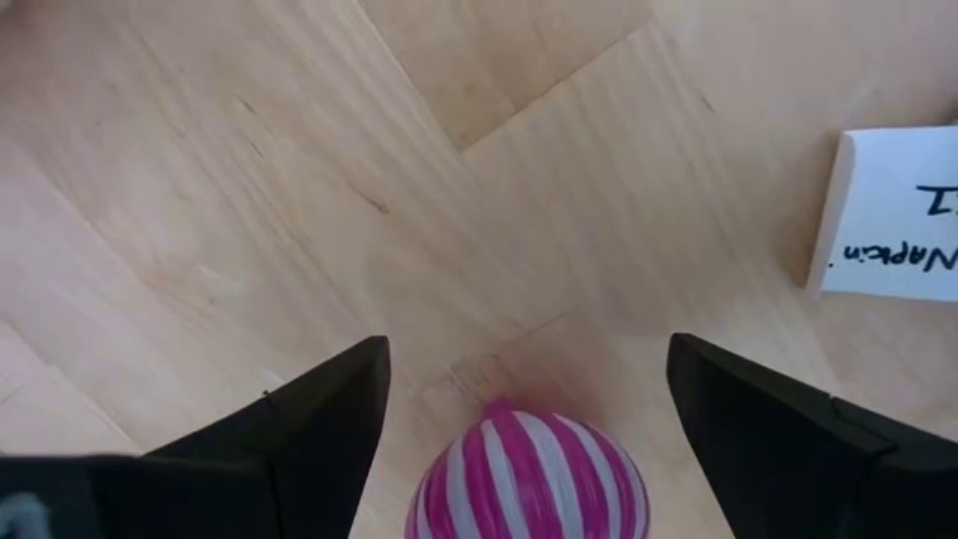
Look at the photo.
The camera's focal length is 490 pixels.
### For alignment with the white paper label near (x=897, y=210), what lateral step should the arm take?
right 0.076 m

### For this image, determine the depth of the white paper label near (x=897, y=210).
0.100 m

